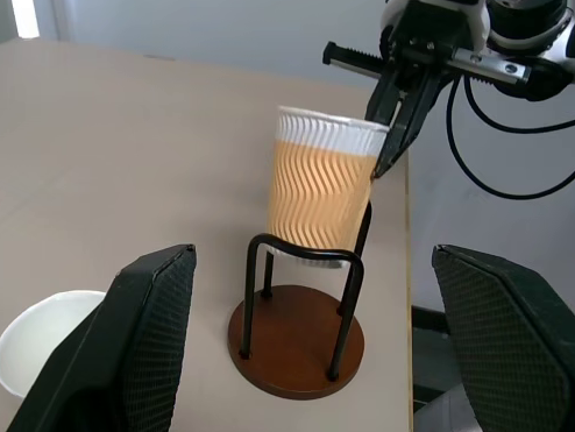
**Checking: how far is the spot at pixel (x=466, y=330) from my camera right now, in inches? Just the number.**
3.5

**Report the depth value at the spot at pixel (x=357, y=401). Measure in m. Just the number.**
0.311

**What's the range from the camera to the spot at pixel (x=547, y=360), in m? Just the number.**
0.064

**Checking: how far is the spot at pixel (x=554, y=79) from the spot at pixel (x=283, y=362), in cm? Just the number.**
34.0

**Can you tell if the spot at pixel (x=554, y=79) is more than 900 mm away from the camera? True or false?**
false

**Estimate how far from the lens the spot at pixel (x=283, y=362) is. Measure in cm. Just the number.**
31.9

